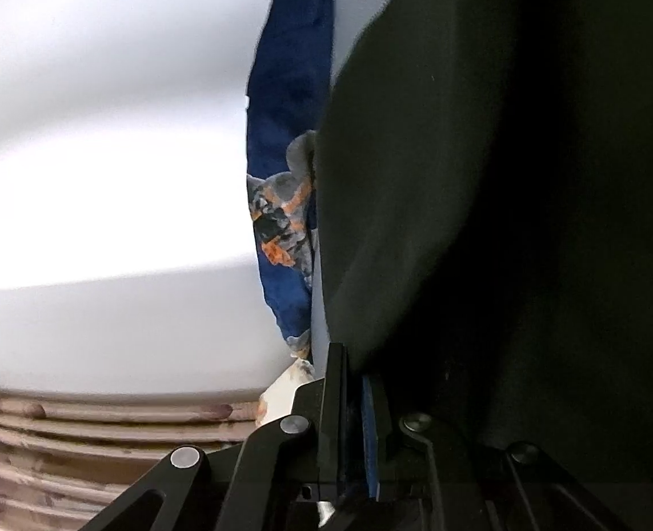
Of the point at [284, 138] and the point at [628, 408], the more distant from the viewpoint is the point at [284, 138].
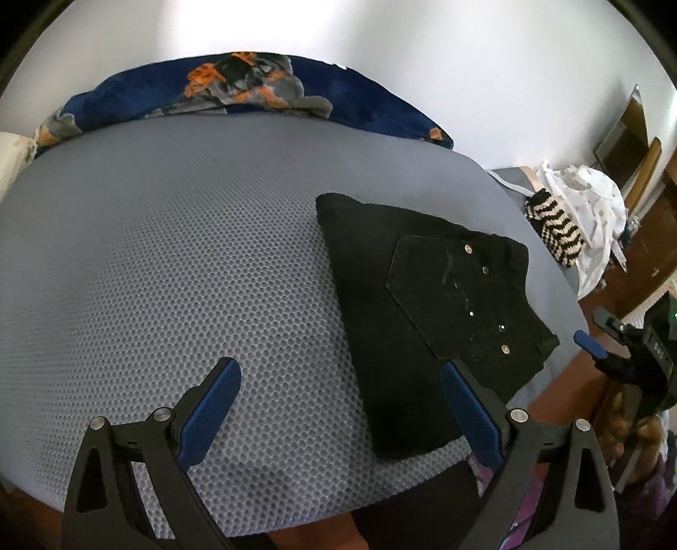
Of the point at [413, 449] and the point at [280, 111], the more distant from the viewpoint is the point at [280, 111].
